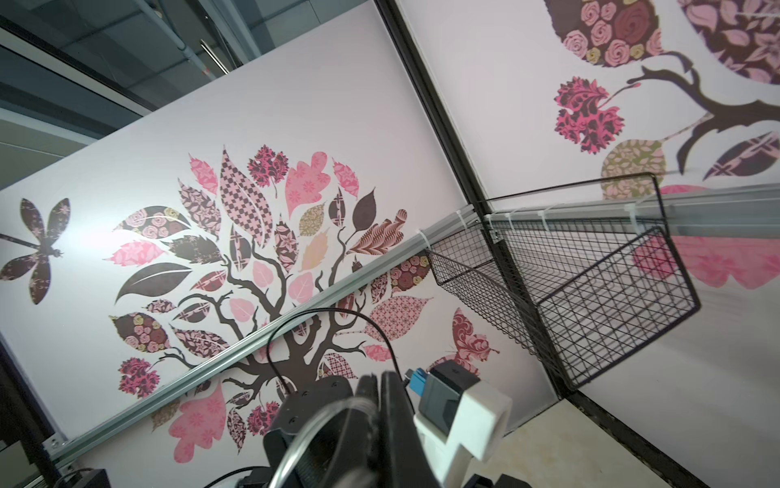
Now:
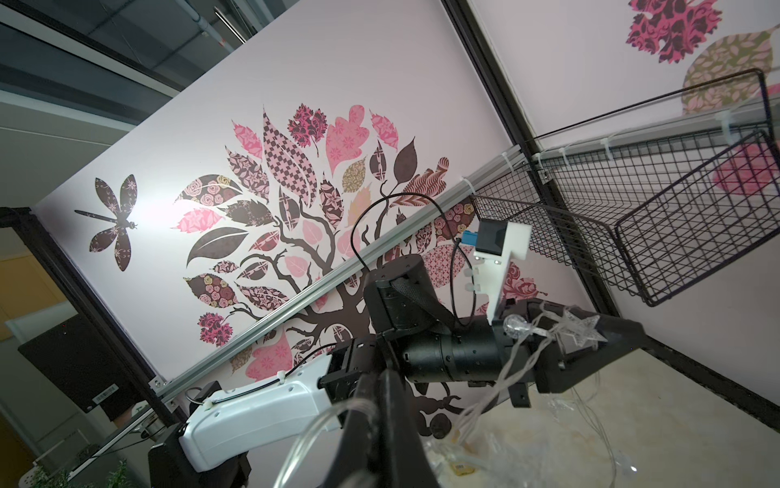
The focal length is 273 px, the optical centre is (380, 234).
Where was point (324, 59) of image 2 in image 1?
[290, 107]
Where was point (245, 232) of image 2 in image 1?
[189, 270]
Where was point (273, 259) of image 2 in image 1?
[216, 300]
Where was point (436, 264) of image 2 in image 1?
[390, 316]
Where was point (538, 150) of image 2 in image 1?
[489, 211]
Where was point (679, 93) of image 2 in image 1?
[598, 181]
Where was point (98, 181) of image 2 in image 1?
[24, 202]
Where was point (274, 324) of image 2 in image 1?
[208, 374]
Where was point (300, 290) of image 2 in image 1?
[243, 337]
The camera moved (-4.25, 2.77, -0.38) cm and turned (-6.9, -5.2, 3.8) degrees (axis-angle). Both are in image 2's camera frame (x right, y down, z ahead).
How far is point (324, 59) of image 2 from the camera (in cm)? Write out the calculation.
Match in image 1: (290, 107)
Lens distortion: small, but non-square pixels can throw off triangulation
Depth ≈ 58.0 cm
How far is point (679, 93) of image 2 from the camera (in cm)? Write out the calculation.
Match in image 1: (598, 181)
Lens distortion: small, but non-square pixels can throw off triangulation
Depth ≈ 30.7 cm
